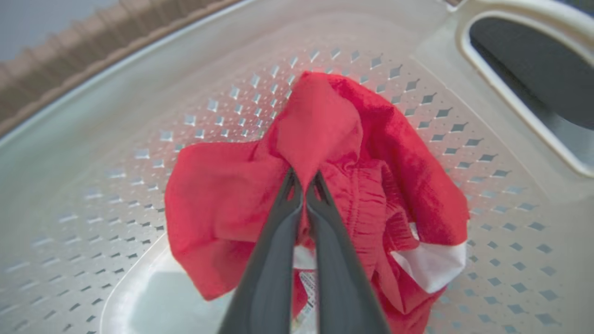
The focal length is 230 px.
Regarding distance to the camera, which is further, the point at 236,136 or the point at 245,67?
the point at 236,136

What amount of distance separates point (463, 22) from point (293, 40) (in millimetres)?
77

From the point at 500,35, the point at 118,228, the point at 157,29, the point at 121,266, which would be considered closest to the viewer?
the point at 157,29

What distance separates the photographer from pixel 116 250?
13.3 centimetres

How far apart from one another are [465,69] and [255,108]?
0.11 m

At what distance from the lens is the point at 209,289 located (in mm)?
121

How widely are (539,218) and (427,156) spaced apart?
69mm

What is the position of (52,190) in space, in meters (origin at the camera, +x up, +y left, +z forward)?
(-0.011, 0.087, 0.076)

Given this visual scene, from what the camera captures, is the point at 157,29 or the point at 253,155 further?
the point at 253,155

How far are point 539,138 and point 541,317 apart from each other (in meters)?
0.10

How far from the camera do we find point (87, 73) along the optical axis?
0.06 m

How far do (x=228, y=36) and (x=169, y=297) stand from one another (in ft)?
0.62

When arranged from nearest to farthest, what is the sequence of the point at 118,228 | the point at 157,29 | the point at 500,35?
the point at 157,29
the point at 500,35
the point at 118,228

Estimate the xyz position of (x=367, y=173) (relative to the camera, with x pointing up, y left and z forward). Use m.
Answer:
(-0.008, -0.042, 0.135)

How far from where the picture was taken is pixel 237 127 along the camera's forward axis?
13.4 cm

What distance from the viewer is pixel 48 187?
7.4cm

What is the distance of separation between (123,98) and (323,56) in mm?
97

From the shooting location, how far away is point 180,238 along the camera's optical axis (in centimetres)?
12.1

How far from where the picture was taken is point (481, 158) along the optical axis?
0.13 metres

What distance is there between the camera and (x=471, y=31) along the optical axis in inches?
3.85

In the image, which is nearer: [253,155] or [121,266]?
[253,155]

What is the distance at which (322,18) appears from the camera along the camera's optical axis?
0.10 metres

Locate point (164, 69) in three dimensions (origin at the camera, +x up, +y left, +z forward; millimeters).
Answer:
(32, 46, 78)
